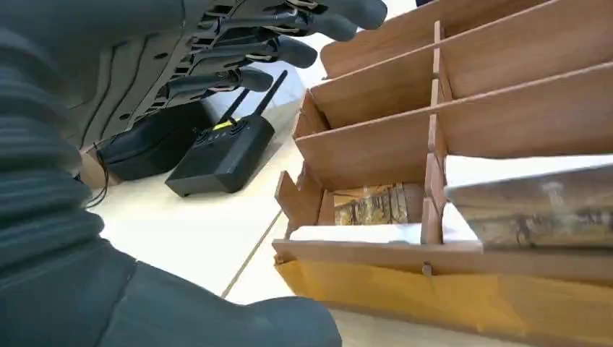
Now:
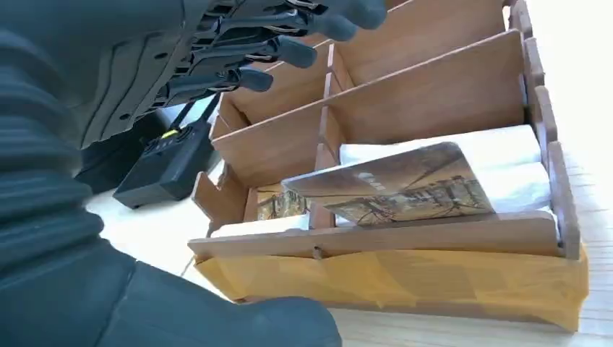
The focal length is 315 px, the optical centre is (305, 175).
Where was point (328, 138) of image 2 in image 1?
[436, 148]
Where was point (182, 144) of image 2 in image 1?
[237, 138]
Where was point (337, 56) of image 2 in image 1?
[442, 62]
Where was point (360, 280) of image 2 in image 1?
[467, 302]
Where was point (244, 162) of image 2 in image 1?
[326, 164]
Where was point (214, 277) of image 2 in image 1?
[293, 280]
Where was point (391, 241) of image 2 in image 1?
[525, 268]
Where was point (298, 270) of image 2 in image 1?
[393, 283]
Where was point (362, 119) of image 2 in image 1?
[472, 131]
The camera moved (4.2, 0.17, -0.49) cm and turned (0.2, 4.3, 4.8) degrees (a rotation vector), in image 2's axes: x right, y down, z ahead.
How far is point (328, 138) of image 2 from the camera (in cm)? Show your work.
Same point in image 1: (436, 148)
Lens distortion: small
Corrected for the turn = (436, 148) rotated by (-0.2, -4.3, -4.8) degrees = (406, 140)
Disparity in x = 406 − 328 = 78 px
Pixels from centre = 406 − 305 = 101 px
Depth = (focal length × move right − pixels from centre × move ahead) / disparity = (315 × 4.2 − 101 × (-0.49)) / 78 = (1323 − (-49.49)) / 78 = 1372.49 / 78 = 17.6 cm
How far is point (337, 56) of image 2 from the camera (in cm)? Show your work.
Same point in image 1: (442, 62)
Lens distortion: small
Corrected for the turn = (442, 62) rotated by (-0.2, -4.3, -4.8) degrees = (405, 57)
Disparity in x = 405 − 337 = 68 px
Pixels from centre = 405 − 305 = 100 px
Depth = (focal length × move right − pixels from centre × move ahead) / disparity = (315 × 4.2 − 100 × (-0.49)) / 68 = (1323 − (-49)) / 68 = 1372 / 68 = 20.2 cm
